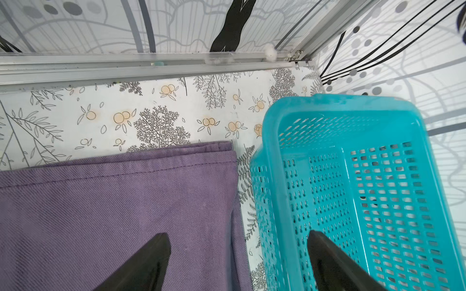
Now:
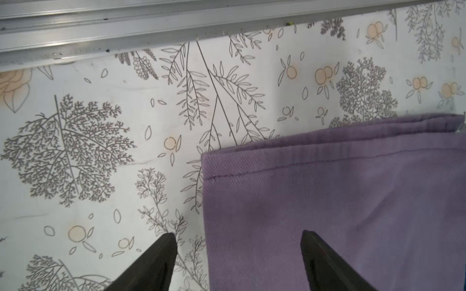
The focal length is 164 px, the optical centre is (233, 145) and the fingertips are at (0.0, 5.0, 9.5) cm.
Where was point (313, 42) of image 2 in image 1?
[112, 96]
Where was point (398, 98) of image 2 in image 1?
[190, 131]
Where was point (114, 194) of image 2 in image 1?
out of view
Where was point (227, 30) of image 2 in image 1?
[29, 87]
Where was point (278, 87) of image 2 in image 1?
[77, 125]
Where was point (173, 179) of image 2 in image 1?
out of view
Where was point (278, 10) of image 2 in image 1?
[81, 75]
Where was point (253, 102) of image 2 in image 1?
[50, 136]
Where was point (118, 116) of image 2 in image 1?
out of view
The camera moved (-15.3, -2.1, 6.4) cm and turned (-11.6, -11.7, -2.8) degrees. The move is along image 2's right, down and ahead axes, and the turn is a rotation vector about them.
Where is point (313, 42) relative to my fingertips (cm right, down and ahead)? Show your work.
Same point in image 1: (112, 96)
Lens distortion: small
Corrected for the turn = (112, 96) rotated by (11.6, 11.7, 2.8) degrees = (153, 60)
Disparity in x = 153 - 313 = -160 px
Pixels from centre = 153 - 233 = -80 px
Depth = (focal length * move right - pixels from centre * move ahead) / disparity = (164 * (-15.3) - (-80) * 6.4) / (-160) = (-2509.2 - (-512)) / (-160) = -1997.2 / (-160) = 12.5 cm
Right of the camera ~ 6.1 cm
Down from the camera ~ -7.3 cm
Offset = (right, down, depth) - fingertips = (6.1, -7.3, 12.5) - (0.0, 5.0, 9.5) = (6.1, -12.3, 3.0) cm
Is that point where the fingertips would close? no
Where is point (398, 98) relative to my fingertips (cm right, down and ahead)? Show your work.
Same point in image 1: (190, 131)
Lens distortion: small
Corrected for the turn = (190, 131) rotated by (11.6, 11.7, 2.8) degrees = (225, 96)
Disparity in x = 225 - 398 = -173 px
Pixels from centre = 225 - 233 = -8 px
Depth = (focal length * move right - pixels from centre * move ahead) / disparity = (164 * (-15.3) - (-8) * 6.4) / (-173) = (-2509.2 - (-51.2)) / (-173) = -2458 / (-173) = 14.2 cm
Right of the camera ~ 14.3 cm
Down from the camera ~ -3.8 cm
Offset = (right, down, depth) - fingertips = (14.3, -3.8, 14.2) - (0.0, 5.0, 9.5) = (14.3, -8.8, 4.7) cm
Is that point where the fingertips would close? no
